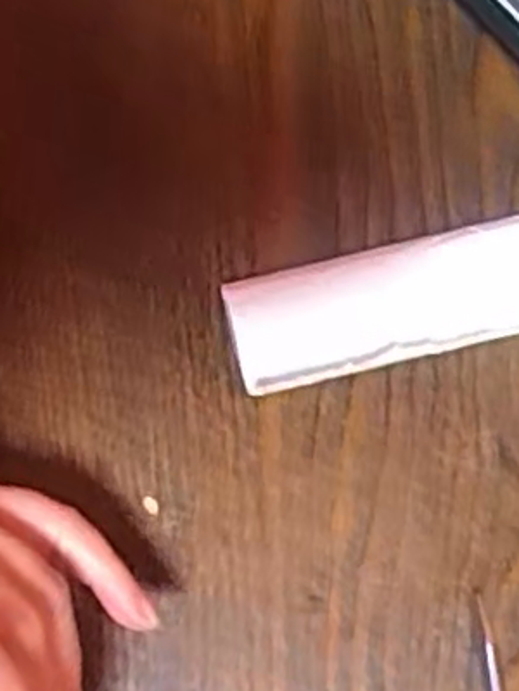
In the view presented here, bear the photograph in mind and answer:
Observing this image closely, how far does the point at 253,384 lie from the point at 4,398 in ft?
0.23

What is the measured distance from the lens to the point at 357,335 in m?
0.31

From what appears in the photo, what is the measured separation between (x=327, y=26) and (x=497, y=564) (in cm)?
18.1

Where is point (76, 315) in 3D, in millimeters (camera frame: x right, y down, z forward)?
(-53, -9, 324)

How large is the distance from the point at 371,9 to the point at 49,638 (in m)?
0.22

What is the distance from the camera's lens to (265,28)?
368 millimetres

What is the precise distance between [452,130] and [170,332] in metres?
0.11

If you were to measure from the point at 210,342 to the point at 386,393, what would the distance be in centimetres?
5.3

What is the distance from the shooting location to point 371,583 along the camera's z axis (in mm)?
305

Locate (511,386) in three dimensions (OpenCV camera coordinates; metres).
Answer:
(0.073, 0.012, 0.319)

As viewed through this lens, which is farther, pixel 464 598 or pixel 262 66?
pixel 262 66

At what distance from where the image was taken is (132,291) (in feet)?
1.08

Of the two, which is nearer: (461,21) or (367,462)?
(367,462)

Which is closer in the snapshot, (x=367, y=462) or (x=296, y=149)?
(x=367, y=462)

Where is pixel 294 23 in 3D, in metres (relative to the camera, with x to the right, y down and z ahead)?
(0.012, -0.109, 0.364)

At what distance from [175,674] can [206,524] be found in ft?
0.13

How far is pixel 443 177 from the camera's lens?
33.8 centimetres

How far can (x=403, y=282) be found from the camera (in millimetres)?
306

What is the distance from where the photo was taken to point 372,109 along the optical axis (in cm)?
34.5

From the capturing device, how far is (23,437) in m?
0.32

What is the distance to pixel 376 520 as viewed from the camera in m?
0.31
